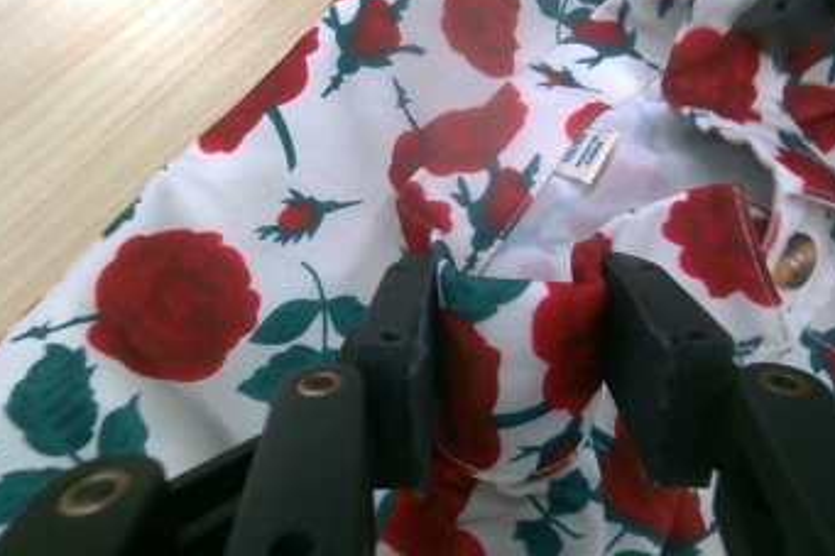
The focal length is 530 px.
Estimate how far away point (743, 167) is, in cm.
12.8
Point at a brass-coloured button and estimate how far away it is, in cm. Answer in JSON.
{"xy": [792, 260], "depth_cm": 13.2}
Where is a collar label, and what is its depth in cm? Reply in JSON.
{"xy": [586, 155], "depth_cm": 12.5}
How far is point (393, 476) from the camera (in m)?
0.075
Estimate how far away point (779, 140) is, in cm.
13.0
